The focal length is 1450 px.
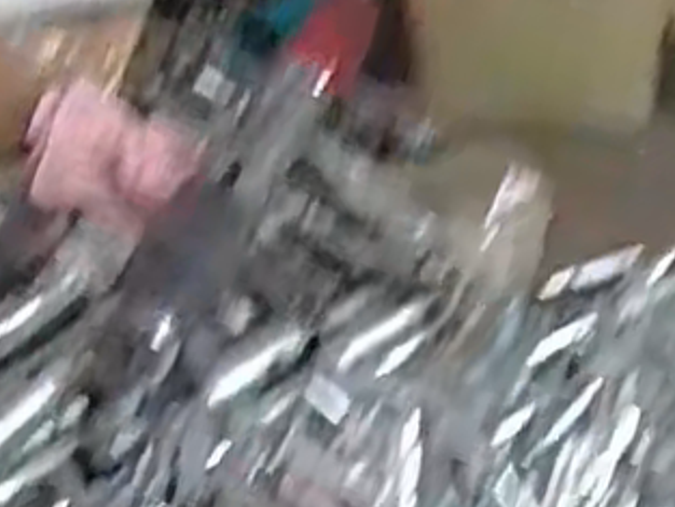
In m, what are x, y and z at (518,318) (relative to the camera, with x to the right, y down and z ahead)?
(0.080, 0.029, 0.654)

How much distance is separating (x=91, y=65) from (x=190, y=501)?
0.258 m

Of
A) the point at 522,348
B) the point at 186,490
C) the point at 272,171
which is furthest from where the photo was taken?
the point at 272,171

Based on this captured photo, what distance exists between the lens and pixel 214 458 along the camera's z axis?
0.565m

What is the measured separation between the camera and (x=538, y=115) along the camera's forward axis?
781mm

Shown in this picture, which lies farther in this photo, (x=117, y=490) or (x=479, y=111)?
(x=479, y=111)

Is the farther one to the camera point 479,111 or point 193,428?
point 479,111

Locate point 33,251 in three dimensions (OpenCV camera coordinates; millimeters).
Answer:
(-139, -1, 655)

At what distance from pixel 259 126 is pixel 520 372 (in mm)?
191

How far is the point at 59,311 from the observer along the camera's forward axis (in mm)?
606

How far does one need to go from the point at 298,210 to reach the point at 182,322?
5.04 inches

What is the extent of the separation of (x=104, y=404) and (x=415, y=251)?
0.541 ft

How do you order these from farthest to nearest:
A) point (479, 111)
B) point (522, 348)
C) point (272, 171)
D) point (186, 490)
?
point (479, 111), point (272, 171), point (522, 348), point (186, 490)

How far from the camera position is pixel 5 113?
2.355ft

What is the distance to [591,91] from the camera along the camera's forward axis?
0.780m

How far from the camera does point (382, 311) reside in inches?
25.92

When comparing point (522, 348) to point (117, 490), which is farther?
point (522, 348)

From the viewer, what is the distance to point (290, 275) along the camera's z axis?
67.9cm

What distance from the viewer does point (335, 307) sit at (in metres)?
0.657

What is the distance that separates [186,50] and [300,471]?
12.66 inches

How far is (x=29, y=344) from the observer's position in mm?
597

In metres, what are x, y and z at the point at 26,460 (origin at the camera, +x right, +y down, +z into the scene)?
(-0.123, 0.082, 0.564)

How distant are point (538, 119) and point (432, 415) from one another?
0.275m
